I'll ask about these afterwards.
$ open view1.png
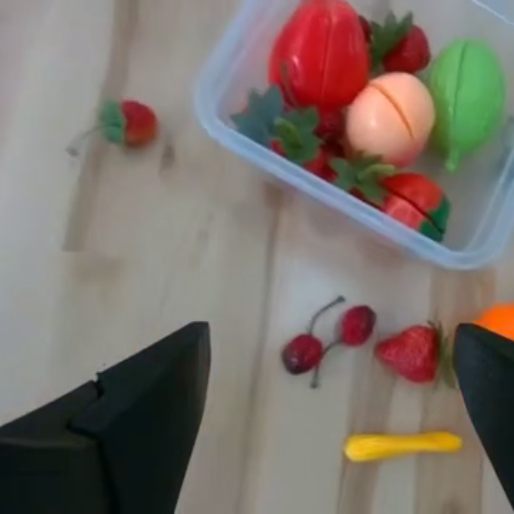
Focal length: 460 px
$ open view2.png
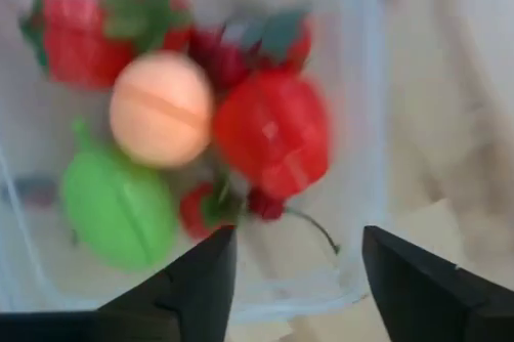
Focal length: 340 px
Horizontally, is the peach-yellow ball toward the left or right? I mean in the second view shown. Left
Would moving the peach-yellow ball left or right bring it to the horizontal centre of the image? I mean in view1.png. Left
